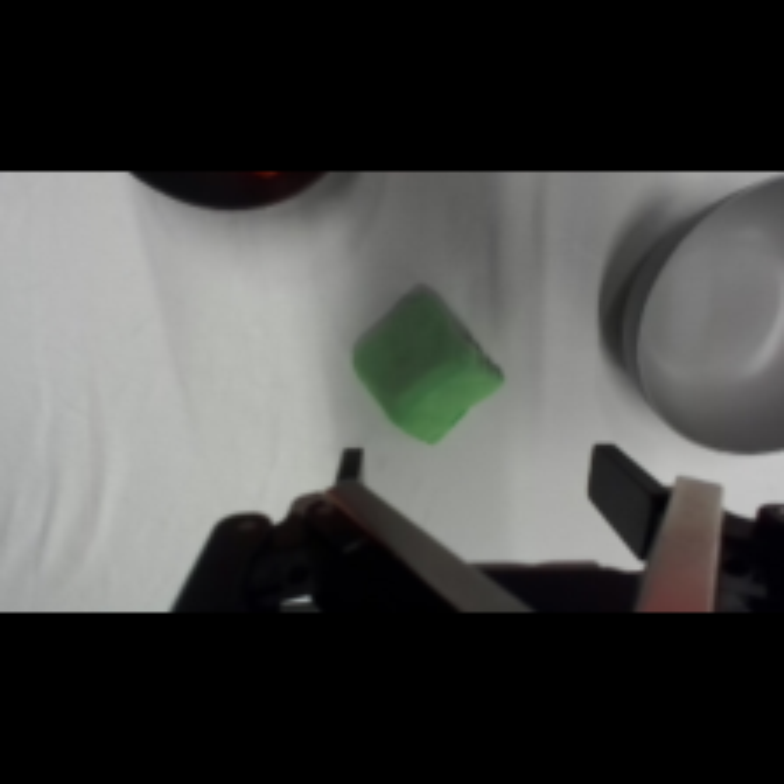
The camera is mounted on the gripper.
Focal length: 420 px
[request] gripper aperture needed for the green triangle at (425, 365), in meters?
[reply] 0.083m
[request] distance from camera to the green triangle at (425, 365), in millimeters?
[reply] 292mm
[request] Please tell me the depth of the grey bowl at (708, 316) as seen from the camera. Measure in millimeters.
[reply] 315mm
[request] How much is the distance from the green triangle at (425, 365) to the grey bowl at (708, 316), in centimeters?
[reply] 21.7cm
